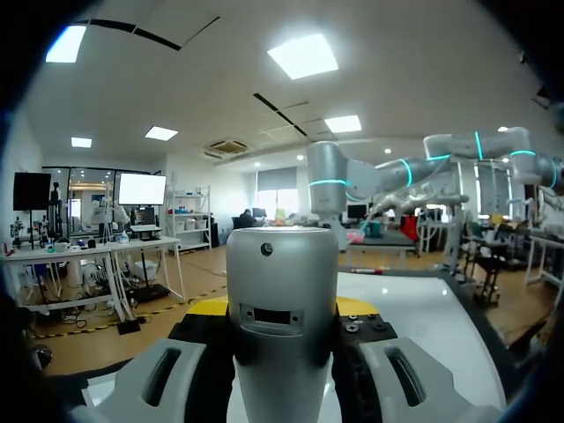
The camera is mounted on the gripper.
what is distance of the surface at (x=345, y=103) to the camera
Approx. 2.32 m.

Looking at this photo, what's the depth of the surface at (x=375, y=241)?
Approx. 1.60 m.

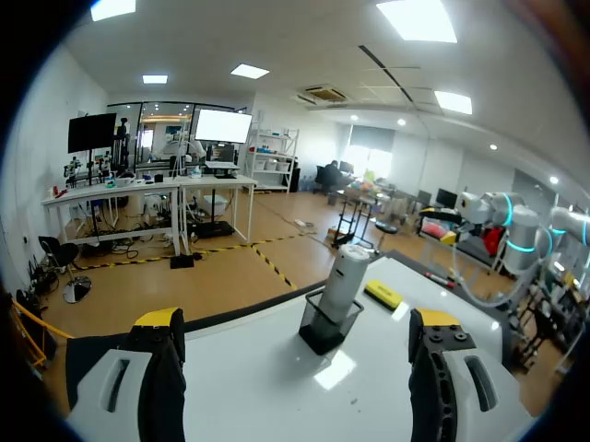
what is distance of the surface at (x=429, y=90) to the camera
Approx. 1.90 m.

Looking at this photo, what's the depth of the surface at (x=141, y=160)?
Approx. 3.90 m.

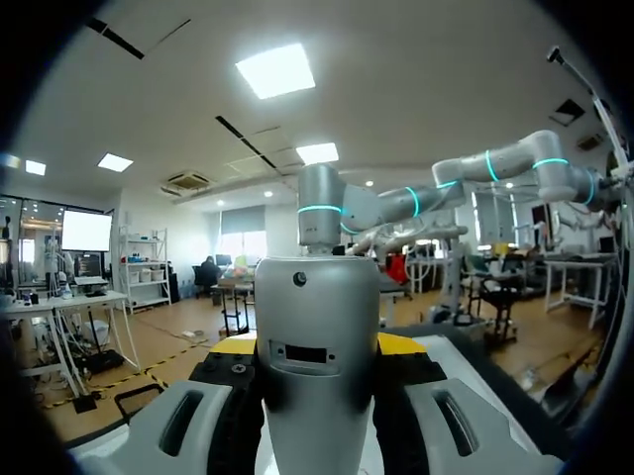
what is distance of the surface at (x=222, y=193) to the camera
Approx. 4.18 m.

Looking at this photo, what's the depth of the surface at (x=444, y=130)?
Approx. 2.26 m.

